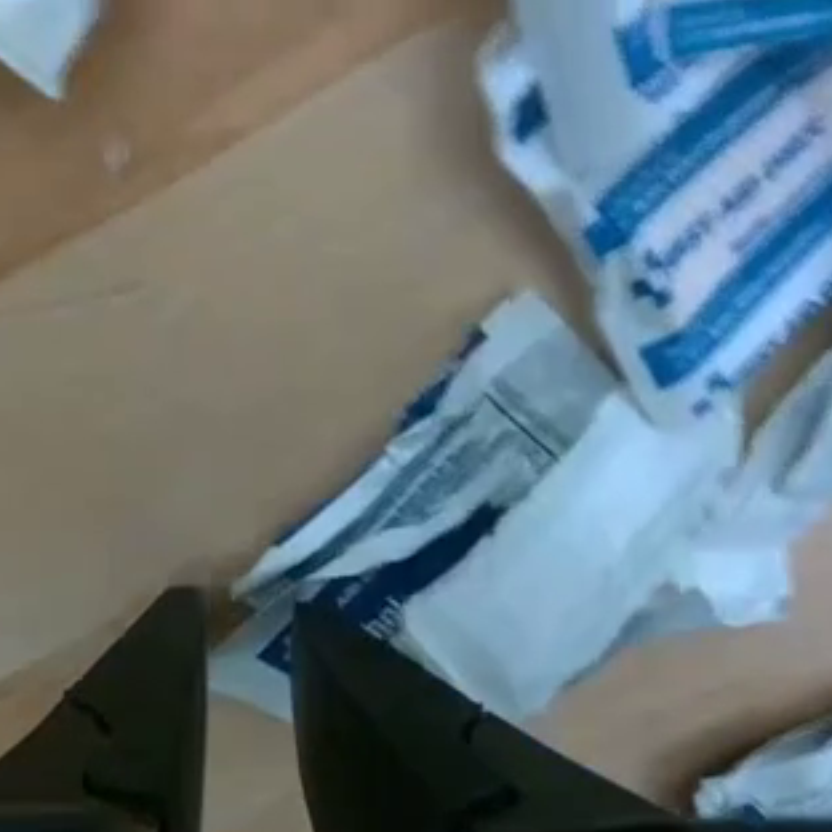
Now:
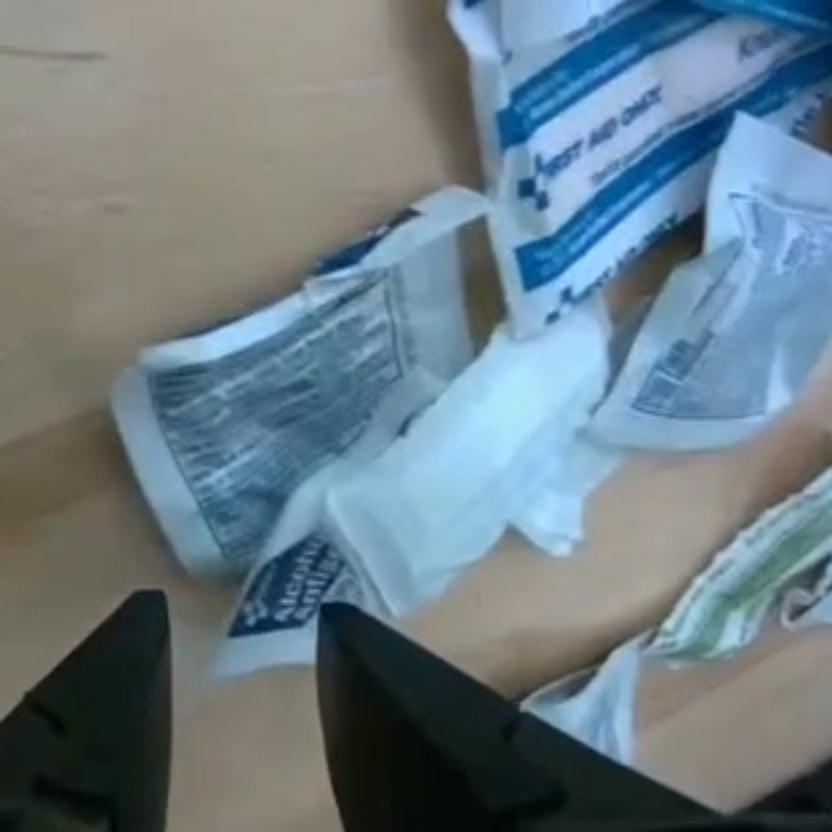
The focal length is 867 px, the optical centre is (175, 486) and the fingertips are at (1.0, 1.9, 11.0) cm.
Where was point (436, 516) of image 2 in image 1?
[536, 624]
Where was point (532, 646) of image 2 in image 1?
[751, 698]
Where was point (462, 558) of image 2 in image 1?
[575, 661]
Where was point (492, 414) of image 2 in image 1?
[595, 510]
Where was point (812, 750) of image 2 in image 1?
out of view
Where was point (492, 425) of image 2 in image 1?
[596, 521]
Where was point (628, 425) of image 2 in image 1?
out of view
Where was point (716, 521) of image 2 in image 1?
out of view
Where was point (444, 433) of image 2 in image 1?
[540, 532]
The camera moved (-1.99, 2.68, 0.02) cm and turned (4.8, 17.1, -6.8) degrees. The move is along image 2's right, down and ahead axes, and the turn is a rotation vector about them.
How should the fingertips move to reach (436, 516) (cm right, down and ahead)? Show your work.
Same point in image 1: (536, 624)
Lens distortion: small
Without the rotation = (536, 624) rotated by (-4.8, -17.1, 6.8) degrees = (241, 712)
Parallax in y = 712 - 516 = 196 px
Pixels from centre = 712 - 486 = 226 px
Depth = (focal length · move down - pixels from centre · move ahead) / parallax = (867 · 2.68 - 226 · 0.02) / 196 = (2323.56 - 4.52) / 196 = 2319.04 / 196 = 11.8 cm
Right of the camera = (x - centre x) · depth / focal length = (436 - 175) · 11.8 / 867 = 3.6 cm
Down from the camera = (y - centre y) · depth / focal length = (516 - 486) · 11.8 / 867 = 0.4 cm
From the fingertips = (right, down, depth) - fingertips = (3.6, 0.4, 11.8) - (1.0, 1.9, 11.0) = (2.6, -1.5, 0.8) cm
Would the fingertips close on that exact spot? maybe
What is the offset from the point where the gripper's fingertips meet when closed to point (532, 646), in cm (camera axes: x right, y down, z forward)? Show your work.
Same point in image 1: (751, 698)
Lens distortion: small
Without the rotation = (751, 698) rotated by (-4.8, -17.1, 6.8) degrees = (413, 790)
Parallax in y = 790 - 646 = 144 px
Pixels from centre = 790 - 486 = 304 px
Depth = (focal length · move down - pixels from centre · move ahead) / parallax = (867 · 2.68 - 304 · 0.02) / 144 = (2323.56 - 6.08) / 144 = 2317.48 / 144 = 16.1 cm
Right of the camera = (x - centre x) · depth / focal length = (532 - 175) · 16.1 / 867 = 6.6 cm
Down from the camera = (y - centre y) · depth / focal length = (646 - 486) · 16.1 / 867 = 3.0 cm
From the fingertips = (right, down, depth) - fingertips = (6.6, 3.0, 16.1) - (1.0, 1.9, 11.0) = (5.6, 1.1, 5.1) cm
Would the fingertips close on that exact spot? no
